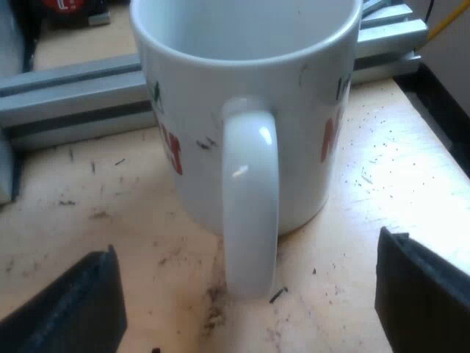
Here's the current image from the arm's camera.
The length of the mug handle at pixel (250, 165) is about 7cm.
